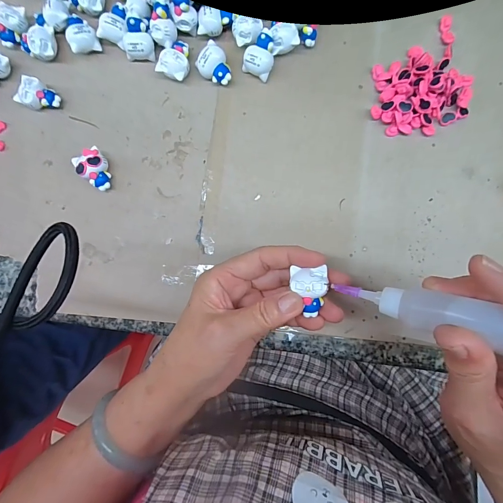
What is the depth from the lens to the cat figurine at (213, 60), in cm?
26.8
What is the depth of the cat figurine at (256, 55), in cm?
26.3
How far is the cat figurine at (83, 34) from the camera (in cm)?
27.8
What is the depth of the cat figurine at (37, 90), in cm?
27.8
